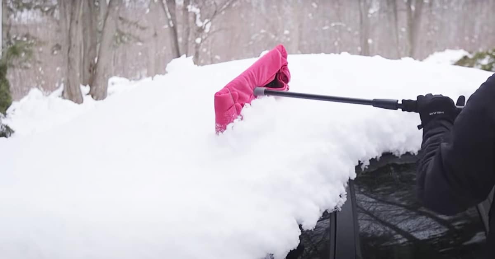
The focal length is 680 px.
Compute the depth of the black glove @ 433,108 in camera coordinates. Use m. 2.267 m
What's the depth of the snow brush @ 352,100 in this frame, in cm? 239.0 cm
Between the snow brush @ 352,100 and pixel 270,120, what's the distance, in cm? 29.7 cm
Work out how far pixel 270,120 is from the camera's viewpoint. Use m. 2.435 m
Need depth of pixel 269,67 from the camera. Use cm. 256.4 cm
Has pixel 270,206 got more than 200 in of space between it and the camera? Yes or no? no
